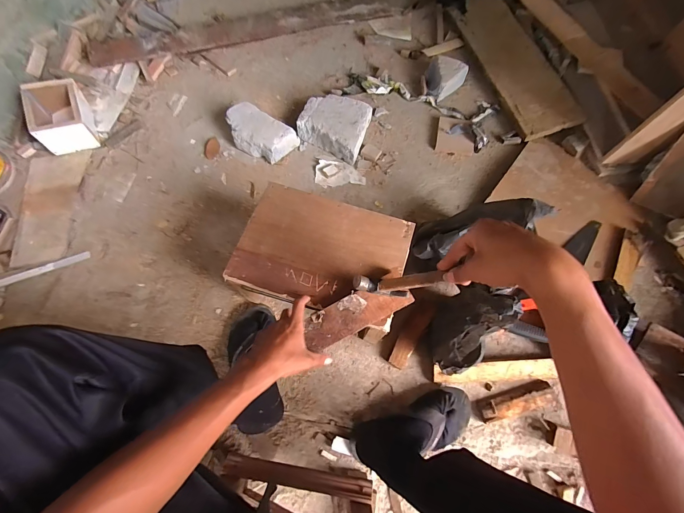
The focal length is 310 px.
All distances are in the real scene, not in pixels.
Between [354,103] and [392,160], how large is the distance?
0.21 meters

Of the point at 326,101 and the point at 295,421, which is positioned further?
the point at 326,101

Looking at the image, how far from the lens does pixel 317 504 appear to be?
665 millimetres

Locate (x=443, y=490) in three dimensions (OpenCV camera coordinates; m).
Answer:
(0.161, 0.372, 0.498)

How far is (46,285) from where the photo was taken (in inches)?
31.67

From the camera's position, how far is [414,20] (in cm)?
119.4

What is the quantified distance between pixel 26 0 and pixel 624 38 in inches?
81.44

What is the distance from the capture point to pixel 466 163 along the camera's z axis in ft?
3.14

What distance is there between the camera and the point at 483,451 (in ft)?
2.27

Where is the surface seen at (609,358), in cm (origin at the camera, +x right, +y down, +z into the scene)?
(20.2, 7.7, 23.7)

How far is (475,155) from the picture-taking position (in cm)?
96.8

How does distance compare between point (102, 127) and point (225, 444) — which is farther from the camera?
point (102, 127)

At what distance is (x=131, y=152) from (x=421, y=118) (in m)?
0.91

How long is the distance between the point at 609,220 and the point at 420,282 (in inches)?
30.58

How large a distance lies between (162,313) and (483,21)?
4.716ft

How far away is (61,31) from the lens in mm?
1052

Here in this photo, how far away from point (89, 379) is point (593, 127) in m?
1.34

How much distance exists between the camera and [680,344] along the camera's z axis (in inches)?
26.85

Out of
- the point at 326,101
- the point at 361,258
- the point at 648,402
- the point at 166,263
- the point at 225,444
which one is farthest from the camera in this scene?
the point at 326,101

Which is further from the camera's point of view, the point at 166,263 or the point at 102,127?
the point at 102,127

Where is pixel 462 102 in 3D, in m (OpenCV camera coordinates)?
(0.403, -0.514, 1.046)

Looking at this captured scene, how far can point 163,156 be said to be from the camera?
0.96m

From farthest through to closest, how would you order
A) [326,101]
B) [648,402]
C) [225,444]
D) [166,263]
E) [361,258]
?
[326,101]
[166,263]
[225,444]
[361,258]
[648,402]
